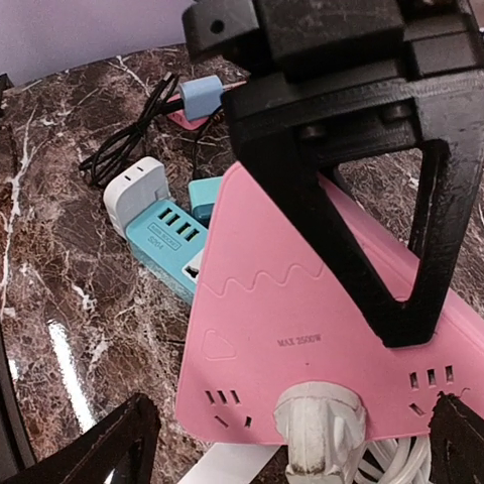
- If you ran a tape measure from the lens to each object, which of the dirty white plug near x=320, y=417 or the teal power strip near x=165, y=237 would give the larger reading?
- The teal power strip.
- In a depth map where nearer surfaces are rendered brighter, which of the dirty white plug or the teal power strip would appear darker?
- The teal power strip.
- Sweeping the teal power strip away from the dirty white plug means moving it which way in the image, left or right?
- Left.
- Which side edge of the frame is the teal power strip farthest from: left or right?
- Right.
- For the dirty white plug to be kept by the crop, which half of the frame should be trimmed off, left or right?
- Left.
